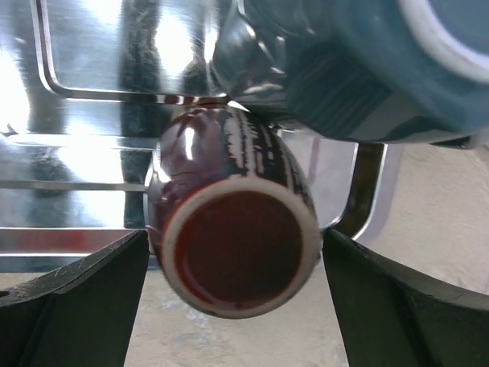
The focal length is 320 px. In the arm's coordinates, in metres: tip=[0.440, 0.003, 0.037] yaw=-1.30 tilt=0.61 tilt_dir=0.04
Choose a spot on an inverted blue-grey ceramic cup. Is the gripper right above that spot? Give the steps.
Inverted blue-grey ceramic cup: at (352, 64)
Spot straight below the gripper: (235, 236)
Gap right in the picture ≈ 0.009 m
Gap up in the picture ≈ 0.066 m
Picture right, in the arm's axes = (cos(yaw), sin(yaw)) = (cos(-1.30), sin(-1.30)) = (0.267, -0.964)
Picture up, in the arm's axes = (-sin(yaw), cos(yaw)) = (0.964, 0.267)
Move = gap right · picture right + gap up · picture up = 0.009 · (0.267, -0.964) + 0.066 · (0.964, 0.267) = (0.066, 0.009) m
New position = tip + move = (0.440, 0.003) + (0.066, 0.009) = (0.506, 0.012) m
Distance to move = √(0.066² + 0.009²) = 0.067 m
Lined up (within 0.02 m)? 0.067 ≥ 0.02, so no
